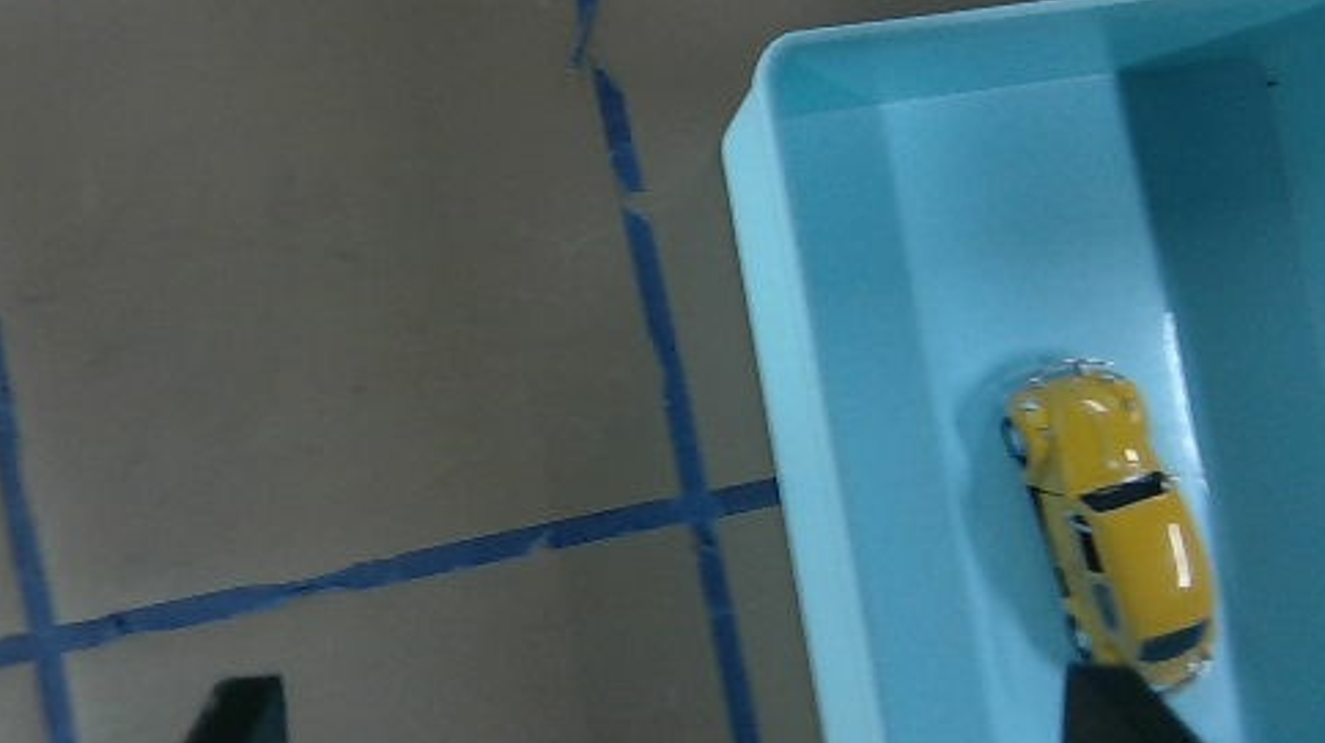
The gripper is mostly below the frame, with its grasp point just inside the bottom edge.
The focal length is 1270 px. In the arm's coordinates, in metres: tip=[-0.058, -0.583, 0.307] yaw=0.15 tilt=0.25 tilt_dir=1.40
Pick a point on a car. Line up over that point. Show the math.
Car: pixel (1117, 516)
Spot straight below the gripper: (541, 525)
Offset right in the picture ≈ 0.196 m
Offset up in the picture ≈ 0.001 m
Picture right, in the arm's axes = (cos(yaw), sin(yaw)) = (cos(0.15), sin(0.15)) = (0.989, 0.149)
Picture up, in the arm's axes = (-sin(yaw), cos(yaw)) = (-0.149, 0.989)
Move = offset right * picture right + offset up * picture up = 0.196 * (0.989, 0.149) + 0.001 * (-0.149, 0.989) = (0.194, 0.030) m
New position = tip + move = (-0.058, -0.583) + (0.194, 0.030) = (0.136, -0.553) m
Length of the move = sqrt(0.194^2 + 0.030^2) = 0.196 m
Lined up before the move (within 0.02 m)? 0.196 >= 0.02, so no
